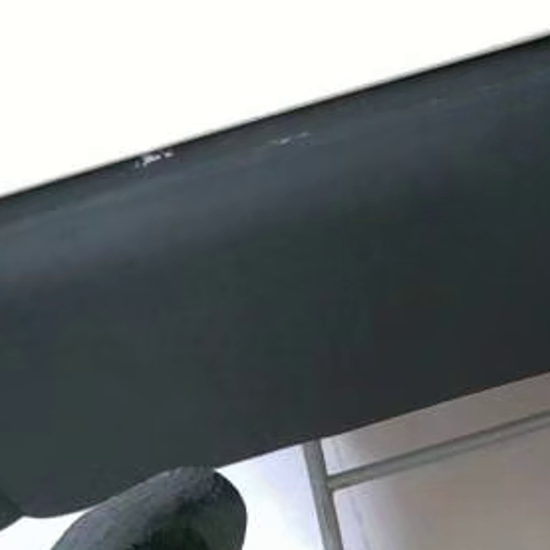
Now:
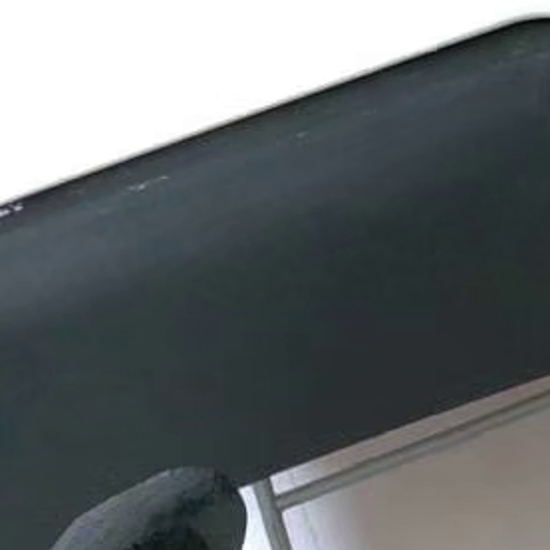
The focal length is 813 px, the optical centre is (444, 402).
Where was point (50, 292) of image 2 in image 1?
[183, 234]
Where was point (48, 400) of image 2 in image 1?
[165, 339]
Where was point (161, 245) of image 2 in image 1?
[291, 197]
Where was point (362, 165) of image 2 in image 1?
[485, 134]
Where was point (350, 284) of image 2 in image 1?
[458, 250]
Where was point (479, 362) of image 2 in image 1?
out of view
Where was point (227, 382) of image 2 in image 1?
[330, 336]
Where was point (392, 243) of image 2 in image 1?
[503, 212]
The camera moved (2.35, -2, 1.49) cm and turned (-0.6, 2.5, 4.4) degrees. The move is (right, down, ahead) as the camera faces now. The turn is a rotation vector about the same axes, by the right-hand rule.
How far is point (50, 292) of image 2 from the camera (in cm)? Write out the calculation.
Same point in image 1: (183, 234)
Lens distortion: small
With the camera's turn undone = (183, 234) rotated by (0.6, -2.5, -4.4) degrees = (130, 245)
Parallax in x = 130 - 50 = 80 px
Pixels from centre = 130 - 444 = -314 px
Depth = (focal length * move right - pixels from centre * move ahead) / parallax = (813 * 2.35 - (-314) * 1.49) / 80 = (1910.55 - (-467.86)) / 80 = 2378.41 / 80 = 29.7 cm
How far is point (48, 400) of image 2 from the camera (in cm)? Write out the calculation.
Same point in image 1: (165, 339)
Lens distortion: small
With the camera's turn undone = (165, 339) rotated by (0.6, -2.5, -4.4) degrees = (120, 353)
Parallax in x = 120 - 48 = 72 px
Pixels from centre = 120 - 444 = -324 px
Depth = (focal length * move right - pixels from centre * move ahead) / parallax = (813 * 2.35 - (-324) * 1.49) / 72 = (1910.55 - (-482.76)) / 72 = 2393.31 / 72 = 33.2 cm
